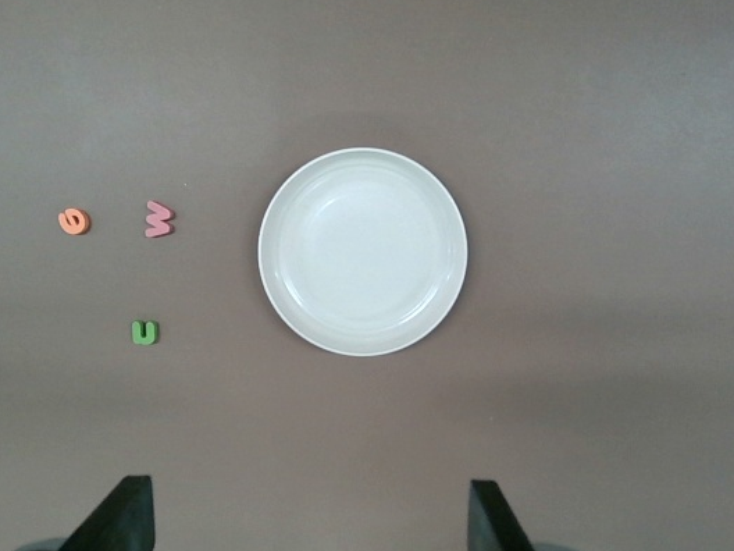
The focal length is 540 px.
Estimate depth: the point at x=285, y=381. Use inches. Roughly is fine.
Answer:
22in.
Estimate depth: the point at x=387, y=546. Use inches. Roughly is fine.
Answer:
23in.
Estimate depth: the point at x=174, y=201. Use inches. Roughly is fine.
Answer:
21in.
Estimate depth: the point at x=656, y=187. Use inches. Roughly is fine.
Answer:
21in.
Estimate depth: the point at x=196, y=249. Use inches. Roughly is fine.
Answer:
21in.
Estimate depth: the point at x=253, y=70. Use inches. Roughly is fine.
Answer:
20in.
